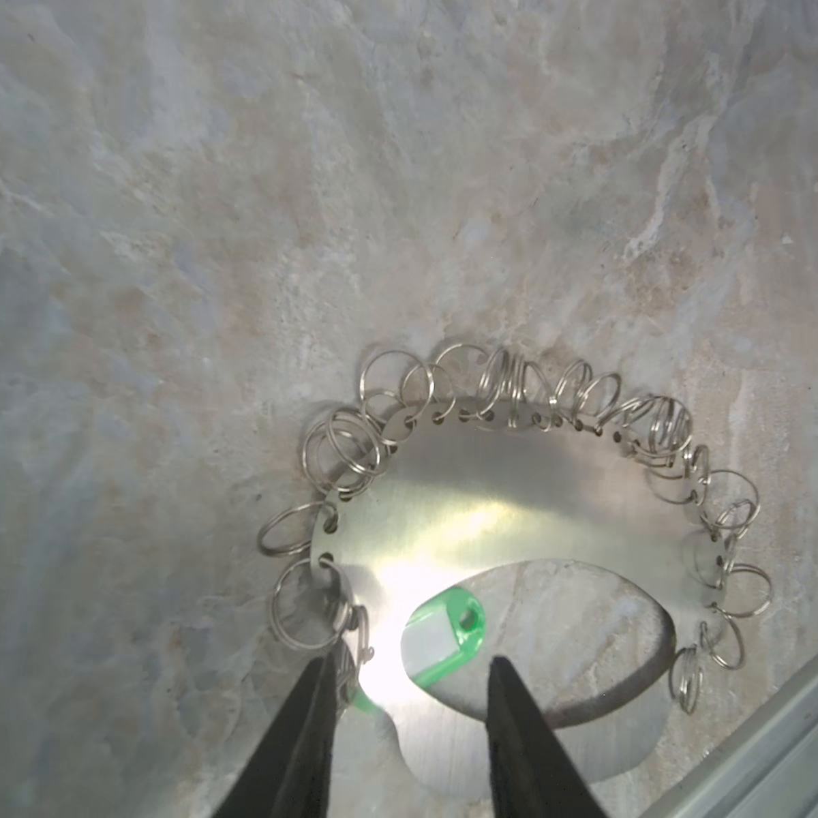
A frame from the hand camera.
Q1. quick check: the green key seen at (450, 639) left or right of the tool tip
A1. right

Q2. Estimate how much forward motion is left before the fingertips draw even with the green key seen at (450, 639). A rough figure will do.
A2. about 40 mm

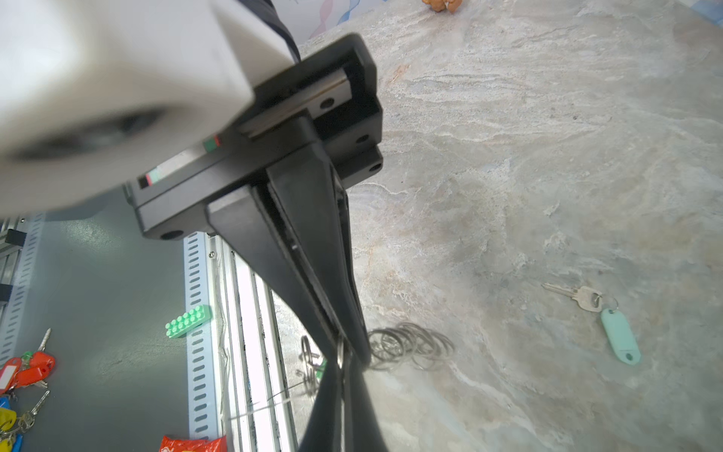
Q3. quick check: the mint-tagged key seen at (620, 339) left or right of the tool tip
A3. right

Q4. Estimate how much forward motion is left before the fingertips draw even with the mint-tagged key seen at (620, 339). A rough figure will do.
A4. about 122 mm

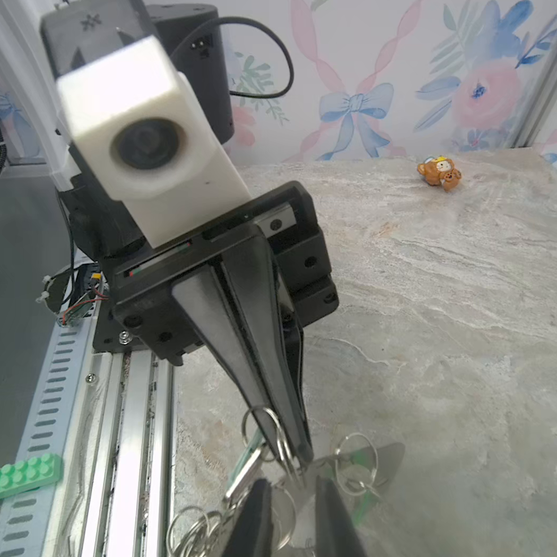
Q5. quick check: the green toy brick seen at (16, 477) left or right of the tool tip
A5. left

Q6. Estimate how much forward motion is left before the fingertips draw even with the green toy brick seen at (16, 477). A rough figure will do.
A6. about 138 mm

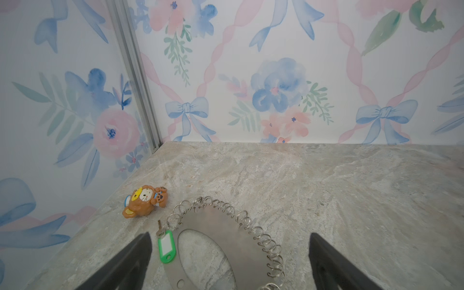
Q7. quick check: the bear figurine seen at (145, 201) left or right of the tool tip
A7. left

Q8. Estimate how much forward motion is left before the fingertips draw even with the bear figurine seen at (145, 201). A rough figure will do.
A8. about 145 mm

